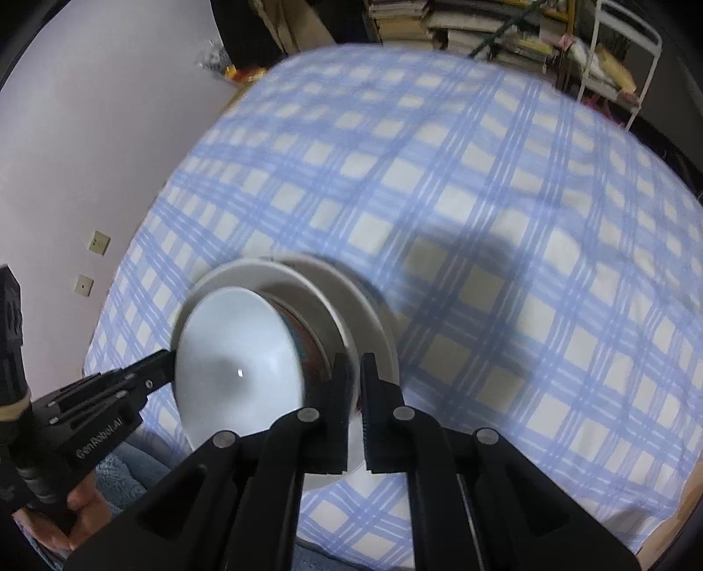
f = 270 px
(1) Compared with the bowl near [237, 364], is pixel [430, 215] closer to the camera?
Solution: No.
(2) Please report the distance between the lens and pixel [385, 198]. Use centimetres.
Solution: 21.6 centimetres.
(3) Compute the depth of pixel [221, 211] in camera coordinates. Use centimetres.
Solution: 27.5 centimetres.
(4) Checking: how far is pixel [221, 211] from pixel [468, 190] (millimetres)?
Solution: 258 millimetres.
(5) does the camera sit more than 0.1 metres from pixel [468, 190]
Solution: Yes.
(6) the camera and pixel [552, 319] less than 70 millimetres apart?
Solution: No.
